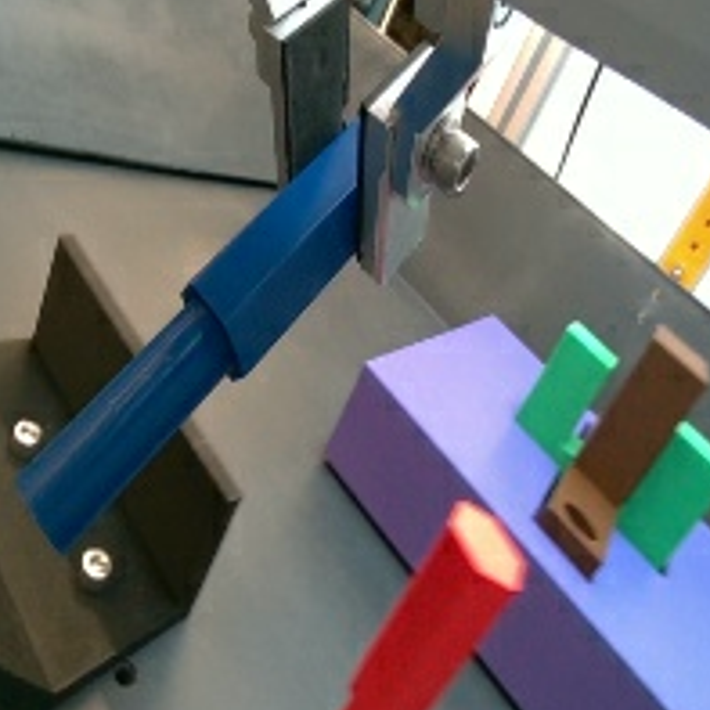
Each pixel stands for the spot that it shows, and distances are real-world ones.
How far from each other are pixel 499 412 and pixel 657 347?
3.59 inches

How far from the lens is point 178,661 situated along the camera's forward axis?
0.196 metres

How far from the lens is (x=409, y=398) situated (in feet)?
0.982

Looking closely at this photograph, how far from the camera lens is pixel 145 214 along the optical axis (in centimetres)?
39.0

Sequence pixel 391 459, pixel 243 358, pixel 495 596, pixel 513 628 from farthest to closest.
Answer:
pixel 391 459
pixel 513 628
pixel 495 596
pixel 243 358

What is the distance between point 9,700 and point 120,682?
0.047 m

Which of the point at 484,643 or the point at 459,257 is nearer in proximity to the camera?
the point at 484,643

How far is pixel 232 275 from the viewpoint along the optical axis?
0.401ft

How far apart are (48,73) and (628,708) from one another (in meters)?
0.430

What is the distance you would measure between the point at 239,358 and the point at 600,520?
0.803 ft

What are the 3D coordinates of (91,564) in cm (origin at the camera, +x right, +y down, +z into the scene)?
(-8.9, 5.3, 18.7)

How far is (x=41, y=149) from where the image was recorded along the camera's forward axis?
0.365 metres

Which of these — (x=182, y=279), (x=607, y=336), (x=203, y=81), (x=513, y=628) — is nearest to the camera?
(x=513, y=628)

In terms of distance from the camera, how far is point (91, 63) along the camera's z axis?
1.290ft

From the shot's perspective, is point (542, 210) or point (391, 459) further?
point (542, 210)

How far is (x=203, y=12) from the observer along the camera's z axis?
500mm

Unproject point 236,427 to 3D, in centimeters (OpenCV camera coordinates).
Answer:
(-6.3, 2.9, 29.6)

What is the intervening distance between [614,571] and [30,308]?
12.24 inches

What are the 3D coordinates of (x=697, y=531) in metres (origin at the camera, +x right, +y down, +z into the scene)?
(0.239, 0.092, 0.411)

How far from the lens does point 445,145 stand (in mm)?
115

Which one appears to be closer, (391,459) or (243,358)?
(243,358)

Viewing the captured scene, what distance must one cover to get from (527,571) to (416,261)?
36.7 cm

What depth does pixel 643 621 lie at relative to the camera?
282 millimetres
